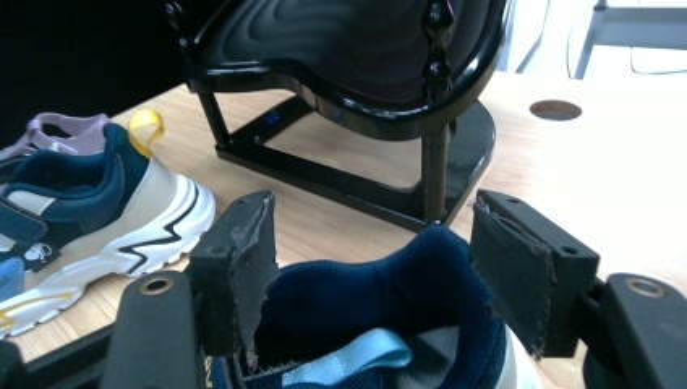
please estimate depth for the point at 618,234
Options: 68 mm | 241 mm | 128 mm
241 mm

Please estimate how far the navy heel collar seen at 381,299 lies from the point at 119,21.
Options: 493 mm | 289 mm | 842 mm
842 mm

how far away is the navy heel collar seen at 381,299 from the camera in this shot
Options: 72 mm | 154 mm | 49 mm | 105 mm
154 mm

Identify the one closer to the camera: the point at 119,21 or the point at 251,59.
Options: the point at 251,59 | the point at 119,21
the point at 251,59

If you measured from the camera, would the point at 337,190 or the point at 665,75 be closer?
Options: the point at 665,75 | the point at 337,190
the point at 337,190

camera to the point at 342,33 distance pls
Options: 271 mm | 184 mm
271 mm

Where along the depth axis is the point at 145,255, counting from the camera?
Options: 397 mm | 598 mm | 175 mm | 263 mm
263 mm

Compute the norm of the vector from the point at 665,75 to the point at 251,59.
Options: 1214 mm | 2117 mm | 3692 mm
2117 mm

